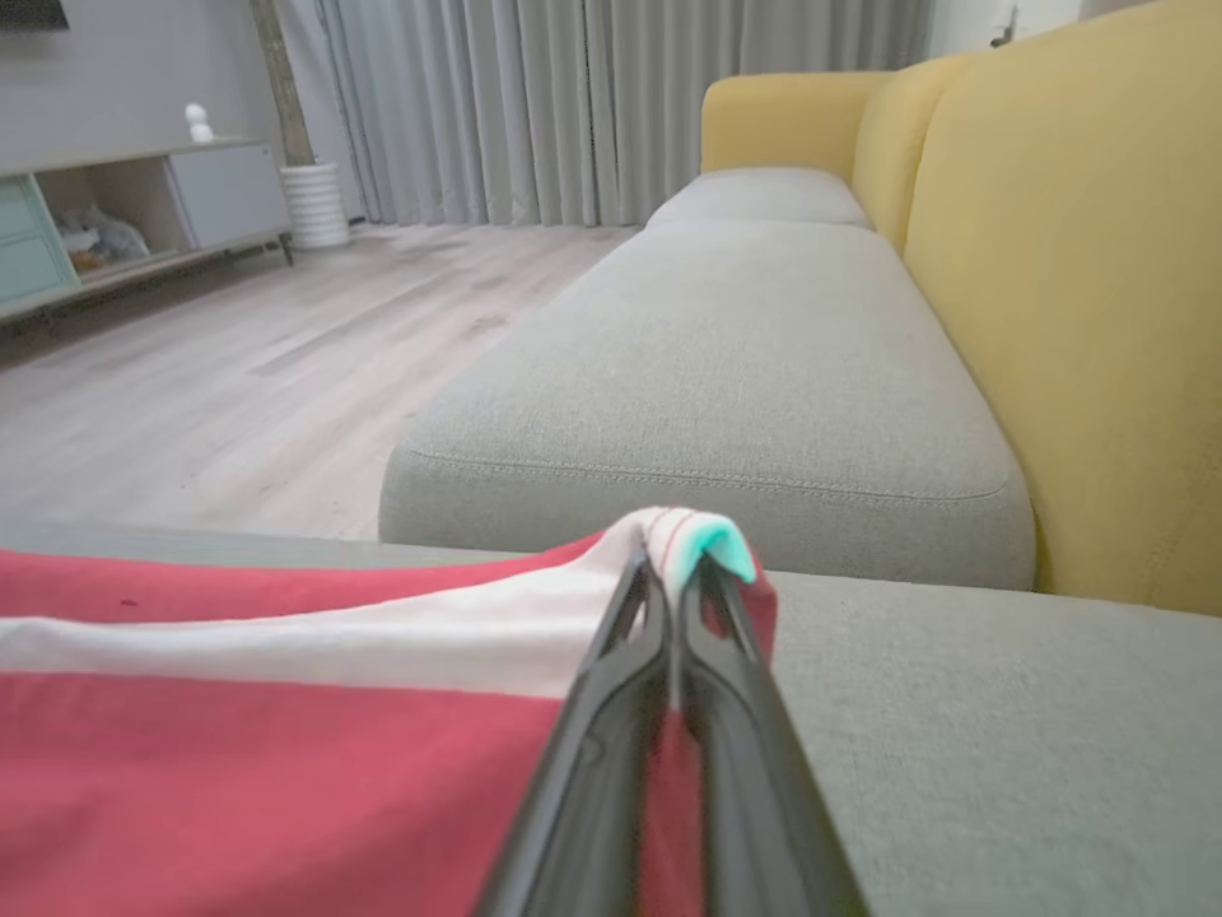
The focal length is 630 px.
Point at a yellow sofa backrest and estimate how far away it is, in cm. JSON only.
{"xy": [1195, 240], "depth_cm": 36.5}
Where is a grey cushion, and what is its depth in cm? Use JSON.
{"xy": [737, 383], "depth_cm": 57.7}
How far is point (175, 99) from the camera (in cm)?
240.2
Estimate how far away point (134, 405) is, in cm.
147.5
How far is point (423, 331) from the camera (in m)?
1.878
